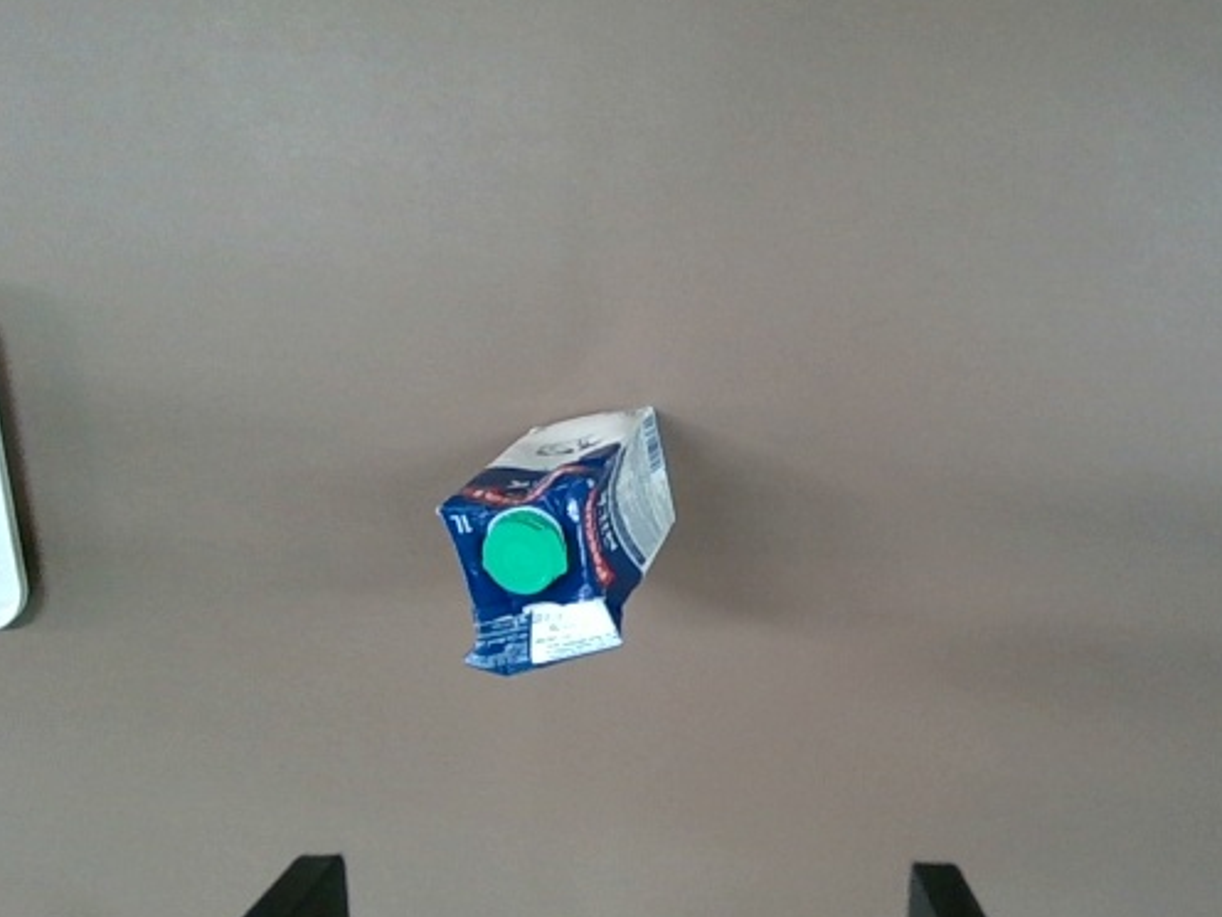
* **the green cap grasp width:** 0.033 m.
* **the green cap distance from lens:** 0.377 m.
